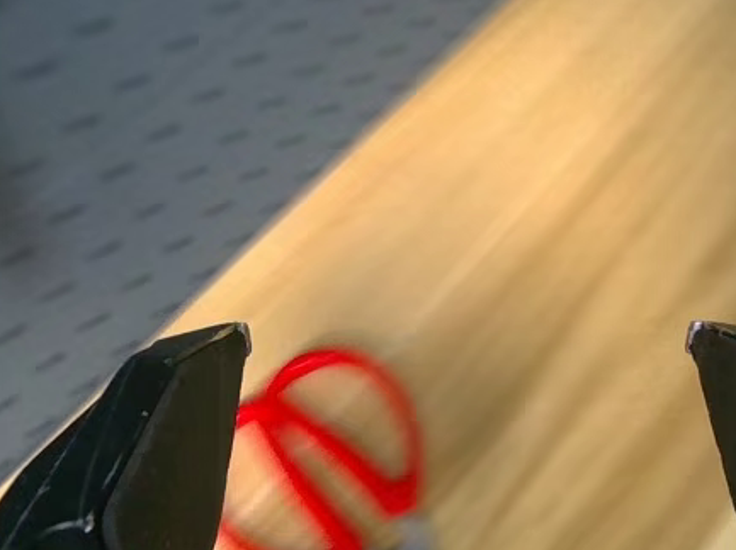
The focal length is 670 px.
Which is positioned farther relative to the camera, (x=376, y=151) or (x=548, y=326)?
(x=376, y=151)

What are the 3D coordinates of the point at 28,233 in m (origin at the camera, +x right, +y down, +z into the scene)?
(-0.125, -0.015, 0.255)

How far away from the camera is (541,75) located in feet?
1.125

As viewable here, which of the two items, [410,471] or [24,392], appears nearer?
[410,471]

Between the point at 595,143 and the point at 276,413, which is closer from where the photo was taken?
the point at 276,413

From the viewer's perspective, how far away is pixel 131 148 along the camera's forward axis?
0.267 meters

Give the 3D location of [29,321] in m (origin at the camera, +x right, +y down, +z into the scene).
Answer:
(-0.134, 0.019, 0.276)

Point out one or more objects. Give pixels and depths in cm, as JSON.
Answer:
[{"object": "red-handled scissors", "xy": [340, 464], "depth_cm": 25.7}]

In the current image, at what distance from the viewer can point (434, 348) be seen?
10.78 inches

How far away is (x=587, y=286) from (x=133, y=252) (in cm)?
19.1

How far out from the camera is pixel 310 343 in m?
0.291

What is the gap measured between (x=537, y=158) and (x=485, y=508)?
0.539ft

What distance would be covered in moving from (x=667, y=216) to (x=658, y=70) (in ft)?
0.300

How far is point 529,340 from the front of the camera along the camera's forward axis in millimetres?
264

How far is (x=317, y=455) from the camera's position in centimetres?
26.2

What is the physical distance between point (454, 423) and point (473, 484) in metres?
0.025

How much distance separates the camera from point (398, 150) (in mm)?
340

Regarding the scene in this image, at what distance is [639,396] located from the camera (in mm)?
240
